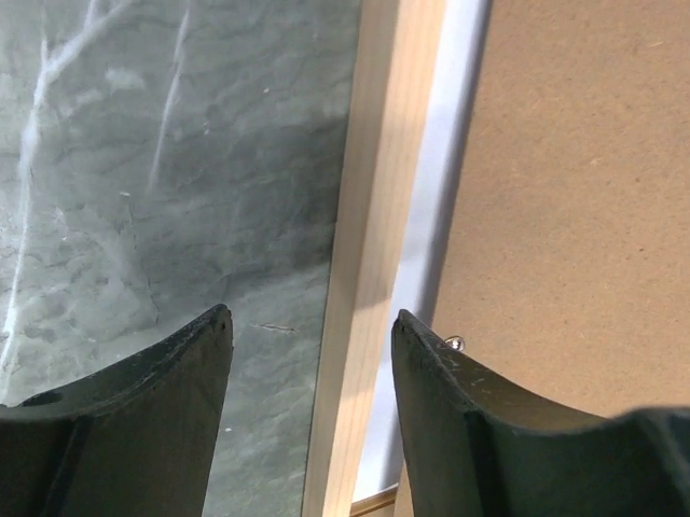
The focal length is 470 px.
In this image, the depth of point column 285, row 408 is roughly 19.7 centimeters.
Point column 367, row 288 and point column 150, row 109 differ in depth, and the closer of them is point column 150, row 109.
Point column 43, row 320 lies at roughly 13.4 centimeters from the camera.
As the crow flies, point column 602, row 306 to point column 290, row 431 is 14.1 centimeters.
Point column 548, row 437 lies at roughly 4.4 centimeters from the camera.
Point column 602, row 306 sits 19.1 centimeters from the camera.
